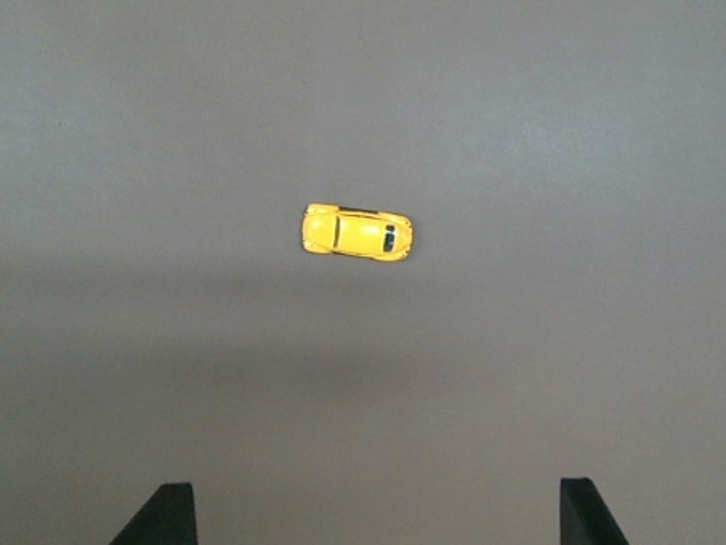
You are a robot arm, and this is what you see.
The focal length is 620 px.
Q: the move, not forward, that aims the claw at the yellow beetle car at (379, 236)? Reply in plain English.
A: The lateral and vertical move bringing the gripper in line with the yellow beetle car at (379, 236) is 1.0 inches to the left and 1.4 inches up.
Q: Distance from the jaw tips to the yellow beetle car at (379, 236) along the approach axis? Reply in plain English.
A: Depth-wise, along the approach, the yellow beetle car at (379, 236) lies in front of the fingers by 17.0 inches.
